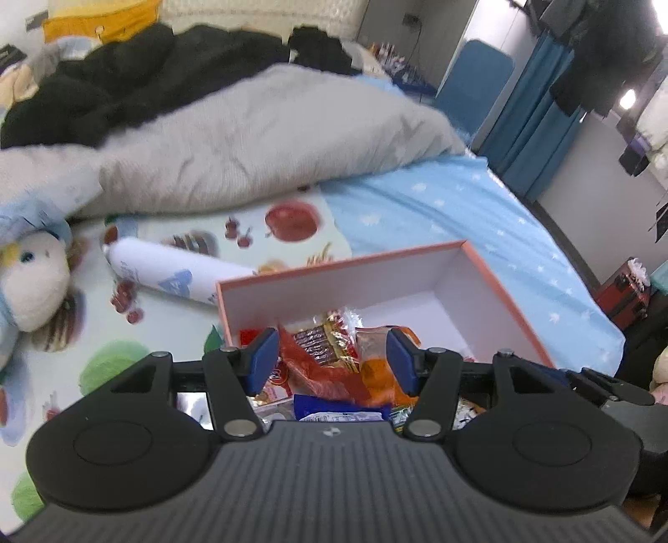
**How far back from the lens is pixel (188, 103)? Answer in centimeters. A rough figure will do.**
54cm.

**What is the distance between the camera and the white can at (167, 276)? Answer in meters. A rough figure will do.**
0.35m.

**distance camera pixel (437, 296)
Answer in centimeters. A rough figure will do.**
49cm.

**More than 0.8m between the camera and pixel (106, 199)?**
No.

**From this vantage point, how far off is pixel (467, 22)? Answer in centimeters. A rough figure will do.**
126cm.

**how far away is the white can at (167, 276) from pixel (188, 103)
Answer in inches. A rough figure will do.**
16in.

